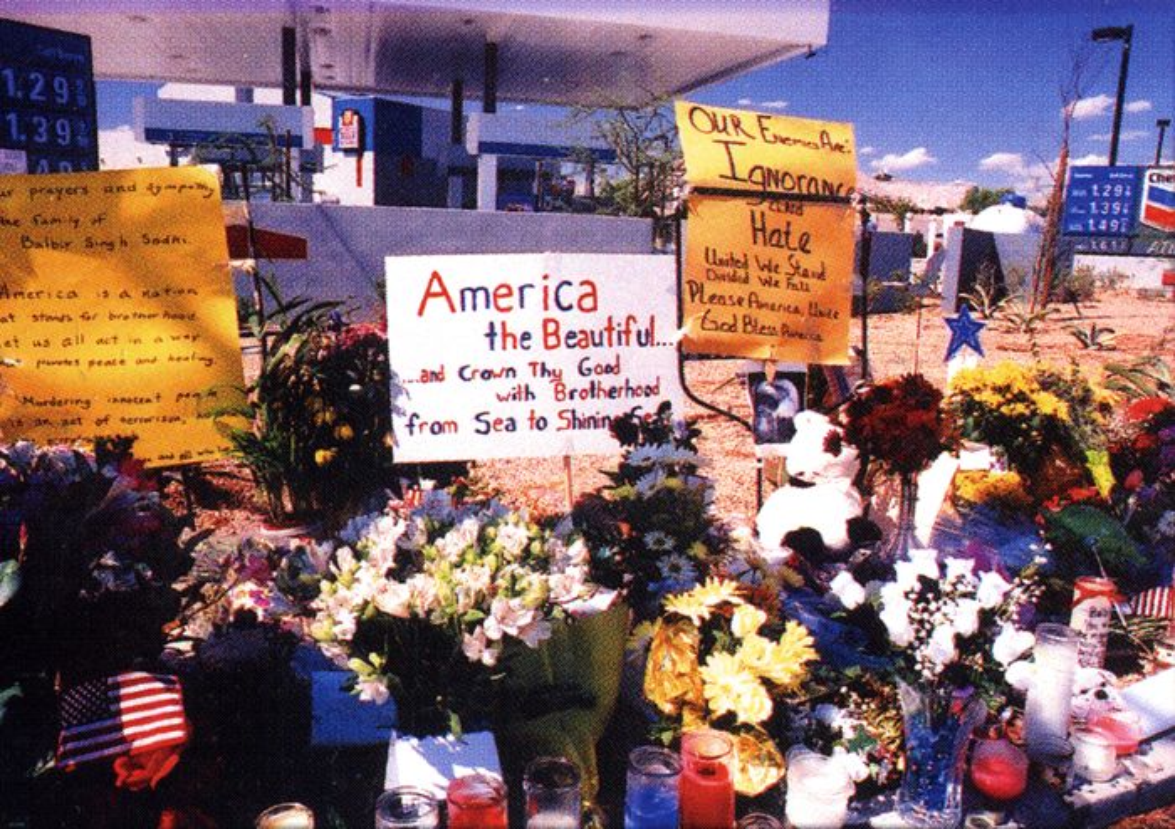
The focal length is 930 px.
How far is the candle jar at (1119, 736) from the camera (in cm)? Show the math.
Edges: (1089, 727), (1140, 728)
True size ≈ 16.0 cm
Size in pixels = √((1140 - 1089)² + (728 - 727)²) = 51 px
Depth = focal length · true size / size in pixels = 930 · 16.0 / 51 = 291.8 cm
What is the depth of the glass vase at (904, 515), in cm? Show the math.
Edges: (914, 473), (893, 563)
True size ≈ 34.9 cm
Size in pixels = √((914 - 893)² + (563 - 473)²) = 92 px
Depth = focal length · true size / size in pixels = 930 · 34.9 / 92 = 352.8 cm
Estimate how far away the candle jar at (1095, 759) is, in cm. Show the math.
Edges: (1094, 729), (1094, 784)
True size ≈ 16.2 cm
Size in pixels = 784 - 729 = 55 px
Depth = focal length · true size / size in pixels = 930 · 16.2 / 55 = 273.9 cm
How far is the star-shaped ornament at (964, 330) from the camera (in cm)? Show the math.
Edges: (966, 305), (946, 362)
True size ≈ 28.7 cm
Size in pixels = √((966 - 946)² + (362 - 305)²) = 60 px
Depth = focal length · true size / size in pixels = 930 · 28.7 / 60 = 444.9 cm
